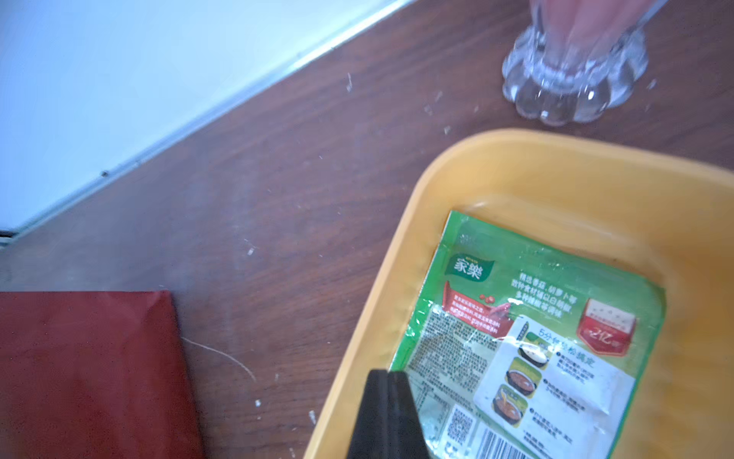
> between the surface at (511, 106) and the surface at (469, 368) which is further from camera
the surface at (511, 106)
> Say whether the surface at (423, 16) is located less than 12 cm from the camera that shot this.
no
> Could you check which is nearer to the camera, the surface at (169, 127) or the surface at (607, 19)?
the surface at (607, 19)
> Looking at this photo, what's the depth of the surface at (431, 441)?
roughly 16.5 cm
